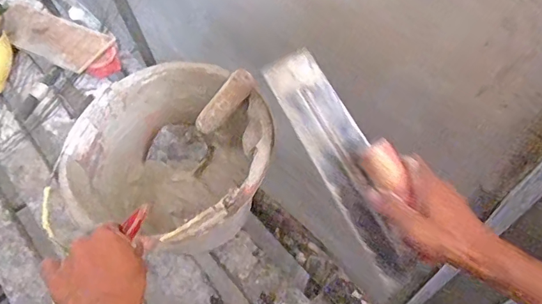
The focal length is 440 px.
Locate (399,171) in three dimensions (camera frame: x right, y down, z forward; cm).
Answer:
(13.8, 2.1, 47.0)

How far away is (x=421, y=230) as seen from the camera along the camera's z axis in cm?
43.8

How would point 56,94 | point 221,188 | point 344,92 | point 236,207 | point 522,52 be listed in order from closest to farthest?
point 236,207 < point 522,52 < point 221,188 < point 56,94 < point 344,92

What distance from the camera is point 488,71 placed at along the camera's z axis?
0.693m

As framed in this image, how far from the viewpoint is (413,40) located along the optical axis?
777 millimetres

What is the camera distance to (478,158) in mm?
842

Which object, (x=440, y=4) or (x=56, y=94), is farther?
(x=56, y=94)

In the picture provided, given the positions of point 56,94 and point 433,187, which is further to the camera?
point 56,94

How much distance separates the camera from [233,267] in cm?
69.7

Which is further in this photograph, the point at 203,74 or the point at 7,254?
the point at 7,254

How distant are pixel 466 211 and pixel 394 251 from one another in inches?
4.50

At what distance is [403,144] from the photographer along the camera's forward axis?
0.971 m

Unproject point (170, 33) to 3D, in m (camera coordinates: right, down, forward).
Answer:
(-0.351, -0.414, 1.529)

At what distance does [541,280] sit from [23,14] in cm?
108.4

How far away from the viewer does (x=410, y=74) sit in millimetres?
840

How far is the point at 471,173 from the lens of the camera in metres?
0.876

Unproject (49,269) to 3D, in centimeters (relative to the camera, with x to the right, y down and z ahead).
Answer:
(-21.8, 11.6, 43.2)

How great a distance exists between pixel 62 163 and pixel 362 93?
64.1 centimetres

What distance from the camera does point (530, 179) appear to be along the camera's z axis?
65.4 centimetres

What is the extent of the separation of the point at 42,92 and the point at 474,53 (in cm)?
79.7

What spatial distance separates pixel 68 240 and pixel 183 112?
267 millimetres

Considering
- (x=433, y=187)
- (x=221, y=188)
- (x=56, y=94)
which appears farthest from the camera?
(x=56, y=94)

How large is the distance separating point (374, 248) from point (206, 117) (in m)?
0.289
